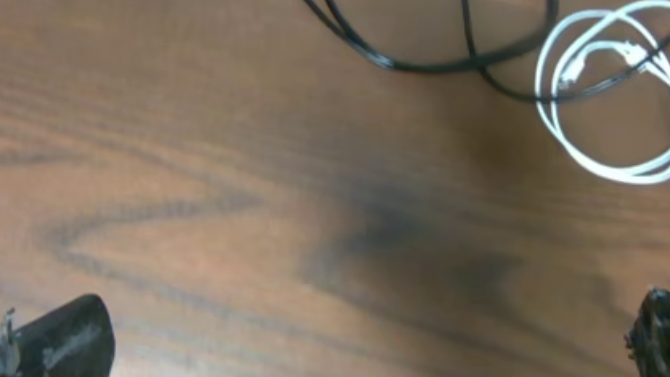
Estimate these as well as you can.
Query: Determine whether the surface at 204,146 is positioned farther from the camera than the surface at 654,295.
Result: yes
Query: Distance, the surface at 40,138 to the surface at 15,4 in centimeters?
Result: 9.3 cm
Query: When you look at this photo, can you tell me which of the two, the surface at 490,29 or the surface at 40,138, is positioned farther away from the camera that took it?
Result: the surface at 490,29
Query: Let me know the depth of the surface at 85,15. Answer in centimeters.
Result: 32.7 cm
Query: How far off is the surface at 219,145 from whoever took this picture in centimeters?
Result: 31.2 cm
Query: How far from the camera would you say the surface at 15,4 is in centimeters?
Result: 32.4 cm
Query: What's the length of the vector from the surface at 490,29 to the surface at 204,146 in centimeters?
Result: 20.9 cm
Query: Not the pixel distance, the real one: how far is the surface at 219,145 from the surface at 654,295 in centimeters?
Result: 25.9 cm
